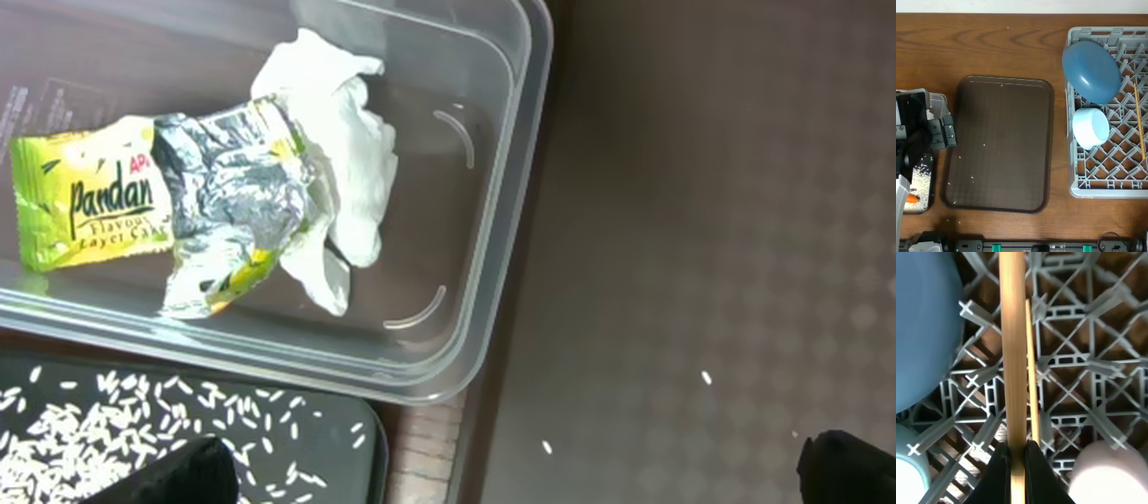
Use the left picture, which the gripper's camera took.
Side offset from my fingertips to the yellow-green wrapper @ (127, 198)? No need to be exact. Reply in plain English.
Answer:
Centering the tool tip on the yellow-green wrapper @ (127, 198) calls for a sideways translation of 6 inches to the left.
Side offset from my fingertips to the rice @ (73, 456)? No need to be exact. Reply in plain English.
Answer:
Centering the tool tip on the rice @ (73, 456) calls for a sideways translation of 7 inches to the left.
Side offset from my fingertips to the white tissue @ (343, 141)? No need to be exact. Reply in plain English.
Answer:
Centering the tool tip on the white tissue @ (343, 141) calls for a sideways translation of 3 inches to the left.
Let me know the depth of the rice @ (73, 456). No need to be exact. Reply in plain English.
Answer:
The rice @ (73, 456) appears at a camera distance of 10 inches.
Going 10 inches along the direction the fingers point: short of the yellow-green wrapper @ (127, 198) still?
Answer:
Nope.
